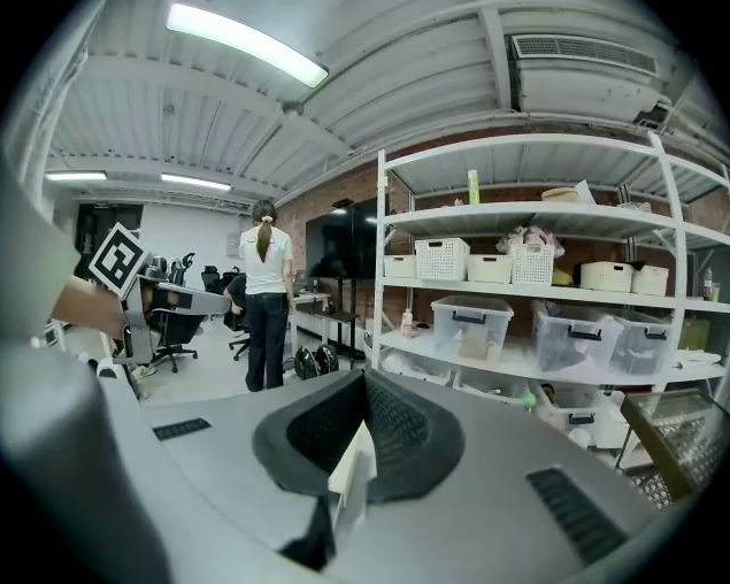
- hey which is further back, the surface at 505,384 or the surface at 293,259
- I think the surface at 293,259.
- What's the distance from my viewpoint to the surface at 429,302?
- It's about 1.61 m away.
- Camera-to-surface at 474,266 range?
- Roughly 0.85 m.
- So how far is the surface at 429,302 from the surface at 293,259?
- About 2.51 m, straight-line.
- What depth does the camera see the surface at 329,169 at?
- 2.26 m or so.
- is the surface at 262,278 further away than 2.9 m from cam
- no
